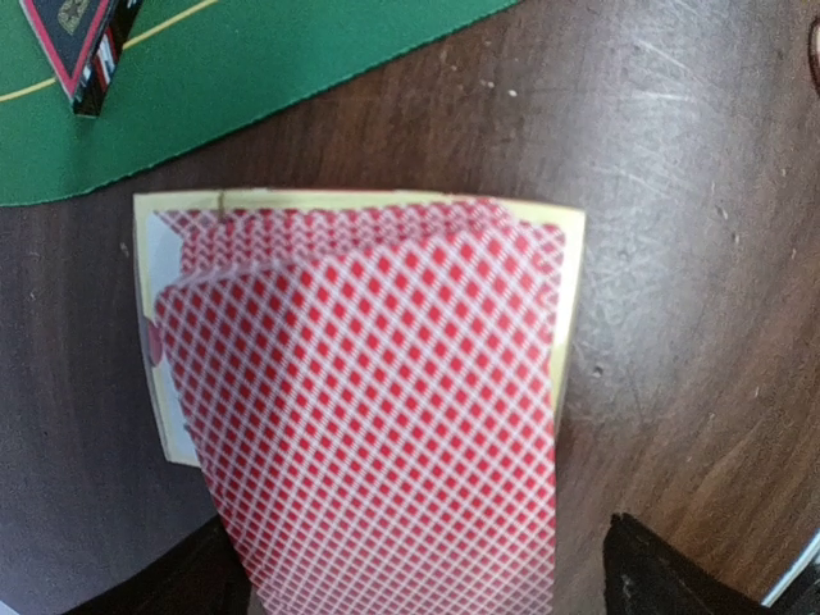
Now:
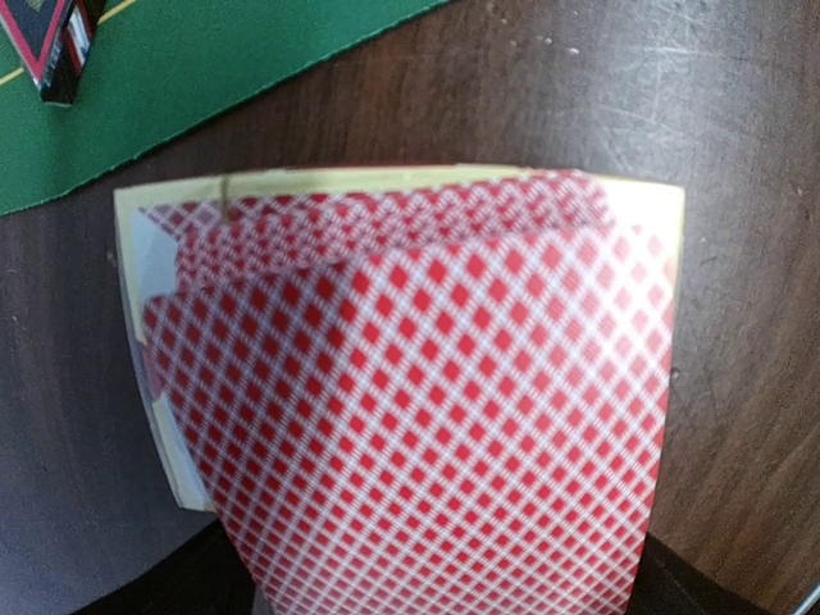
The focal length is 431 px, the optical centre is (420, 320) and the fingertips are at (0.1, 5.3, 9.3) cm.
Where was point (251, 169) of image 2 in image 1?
[243, 186]
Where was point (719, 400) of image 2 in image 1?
[643, 400]
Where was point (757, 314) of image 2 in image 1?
[680, 324]
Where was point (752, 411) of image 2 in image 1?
[679, 414]
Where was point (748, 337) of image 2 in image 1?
[671, 344]
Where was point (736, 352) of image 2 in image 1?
[659, 357]
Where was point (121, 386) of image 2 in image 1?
[125, 358]
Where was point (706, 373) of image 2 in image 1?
[629, 374]
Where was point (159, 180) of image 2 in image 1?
[170, 189]
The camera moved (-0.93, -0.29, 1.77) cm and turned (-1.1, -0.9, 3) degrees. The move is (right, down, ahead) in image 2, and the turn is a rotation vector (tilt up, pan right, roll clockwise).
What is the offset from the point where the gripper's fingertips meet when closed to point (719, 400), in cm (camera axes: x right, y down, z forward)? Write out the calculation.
Same point in image 1: (643, 400)
Lens distortion: too large to triangulate
Depth by eye: about 8.6 cm
Right of the camera: about 7.2 cm
Down from the camera: about 1.9 cm
From the fingertips = (right, down, depth) - fingertips = (7.2, 1.9, 8.6) - (0.1, 5.3, 9.3) = (7.1, -3.4, -0.7) cm
Would the fingertips close on that exact spot? no
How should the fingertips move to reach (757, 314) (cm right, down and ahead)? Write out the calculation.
Same point in image 1: (680, 324)
Lens distortion: too large to triangulate
Depth by eye: about 7.9 cm
Right of the camera: about 7.8 cm
Down from the camera: about -0.1 cm
From the fingertips = (right, down, depth) - fingertips = (7.8, -0.1, 7.9) - (0.1, 5.3, 9.3) = (7.7, -5.4, -1.4) cm
Would the fingertips close on that exact spot? no
